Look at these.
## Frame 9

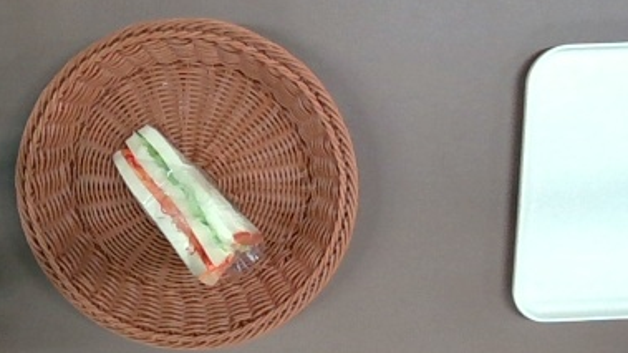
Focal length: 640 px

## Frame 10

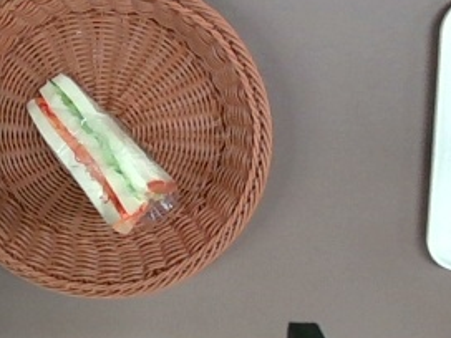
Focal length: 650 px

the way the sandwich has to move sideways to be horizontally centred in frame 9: right.
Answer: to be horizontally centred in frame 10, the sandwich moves right.
